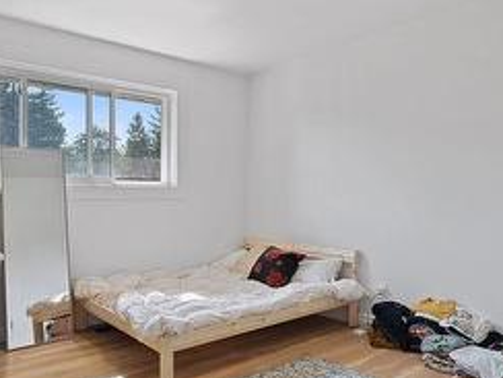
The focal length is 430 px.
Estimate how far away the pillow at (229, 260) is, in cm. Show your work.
Edges: (214, 268), (249, 251)
Physical size ≈ 39.4 cm
Size in the image = √((249 − 214)² + (268 − 251)²) = 39 px
Depth = focal length × physical size ÷ size in the image = 430 × 39.4 ÷ 39 = 434.4 cm
